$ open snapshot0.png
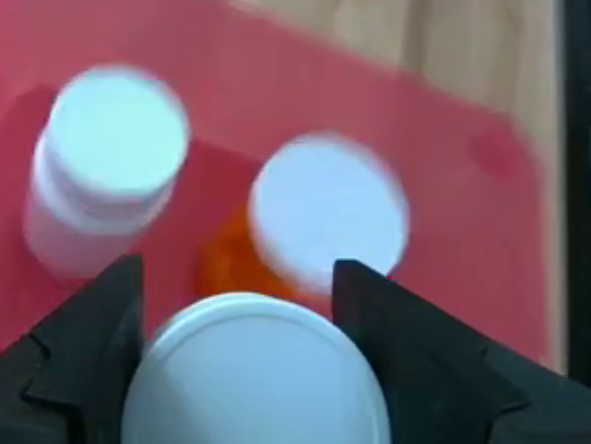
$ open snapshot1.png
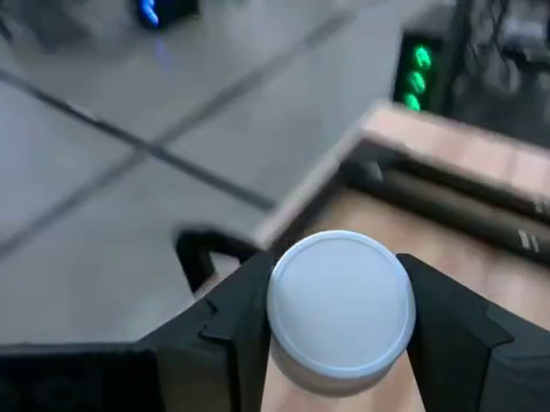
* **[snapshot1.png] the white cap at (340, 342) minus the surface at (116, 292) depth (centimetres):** -126.2
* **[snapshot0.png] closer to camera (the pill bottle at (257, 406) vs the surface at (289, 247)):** pill bottle at (257, 406)
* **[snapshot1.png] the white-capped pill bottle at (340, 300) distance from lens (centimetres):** 8.6
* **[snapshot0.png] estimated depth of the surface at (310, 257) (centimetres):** 16.6
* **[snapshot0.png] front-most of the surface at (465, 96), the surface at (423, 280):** surface at (423, 280)
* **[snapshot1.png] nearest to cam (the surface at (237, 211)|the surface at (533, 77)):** surface at (237, 211)
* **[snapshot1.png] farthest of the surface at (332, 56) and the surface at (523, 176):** surface at (332, 56)
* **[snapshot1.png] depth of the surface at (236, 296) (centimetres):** 7.6
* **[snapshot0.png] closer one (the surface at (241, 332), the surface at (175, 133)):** surface at (241, 332)
